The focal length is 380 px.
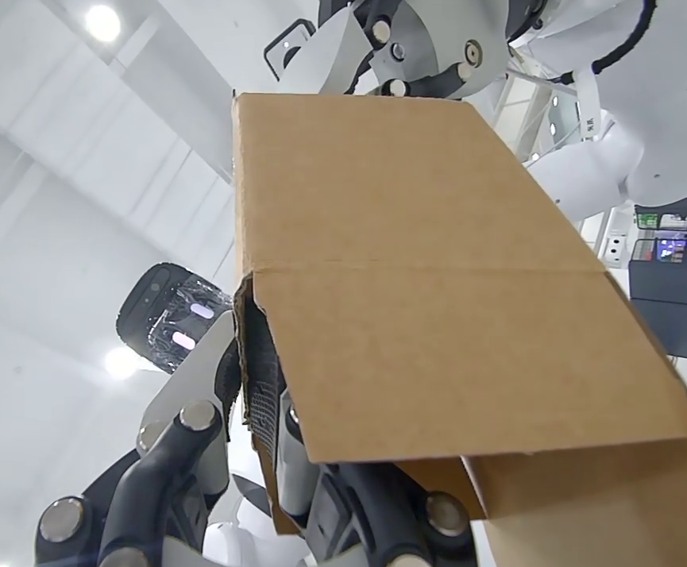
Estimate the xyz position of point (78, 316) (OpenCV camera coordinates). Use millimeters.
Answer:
(-2184, 265, 2803)

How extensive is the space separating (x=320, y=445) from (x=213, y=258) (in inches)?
150.99

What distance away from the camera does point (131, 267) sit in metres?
3.101

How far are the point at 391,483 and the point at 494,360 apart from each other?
0.032 metres

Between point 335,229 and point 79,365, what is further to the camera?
point 79,365

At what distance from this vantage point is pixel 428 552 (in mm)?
62

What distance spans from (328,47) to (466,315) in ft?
0.413

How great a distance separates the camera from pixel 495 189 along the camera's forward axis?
11.8 cm

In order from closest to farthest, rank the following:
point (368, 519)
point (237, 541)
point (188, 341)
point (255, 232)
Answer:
1. point (368, 519)
2. point (255, 232)
3. point (237, 541)
4. point (188, 341)

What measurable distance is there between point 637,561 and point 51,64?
400.9 centimetres

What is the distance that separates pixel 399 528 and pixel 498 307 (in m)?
0.051

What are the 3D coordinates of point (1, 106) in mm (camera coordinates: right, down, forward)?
(-2543, -1363, 2530)

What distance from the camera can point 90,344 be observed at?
2.865 meters

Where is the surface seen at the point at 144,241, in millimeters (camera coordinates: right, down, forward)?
(-1767, -366, 3187)

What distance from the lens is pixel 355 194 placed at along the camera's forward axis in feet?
0.349

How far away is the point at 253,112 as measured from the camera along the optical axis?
0.125m

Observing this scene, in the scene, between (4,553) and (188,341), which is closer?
(188,341)

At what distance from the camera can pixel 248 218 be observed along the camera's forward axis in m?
0.094

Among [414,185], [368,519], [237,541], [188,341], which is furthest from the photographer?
[188,341]

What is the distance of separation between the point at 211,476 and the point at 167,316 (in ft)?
1.559

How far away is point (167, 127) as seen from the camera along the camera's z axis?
3.376 meters

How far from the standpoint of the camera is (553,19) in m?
0.237

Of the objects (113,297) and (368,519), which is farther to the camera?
(113,297)
